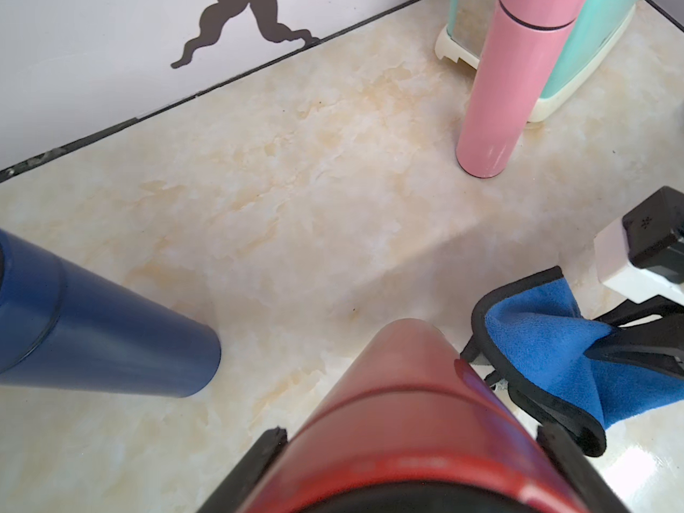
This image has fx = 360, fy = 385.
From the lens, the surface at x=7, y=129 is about 46.6 cm away.
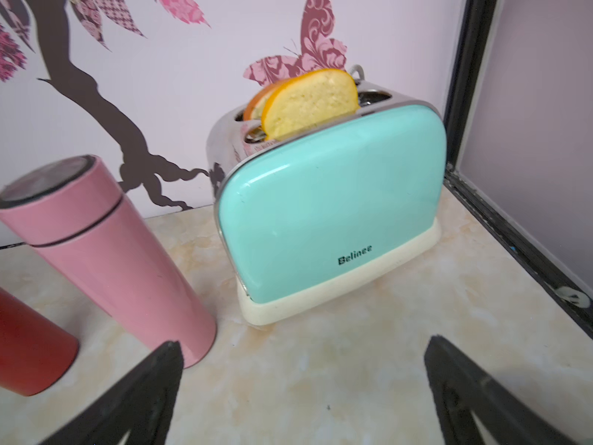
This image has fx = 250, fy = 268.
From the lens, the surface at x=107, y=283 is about 20.1 cm away.
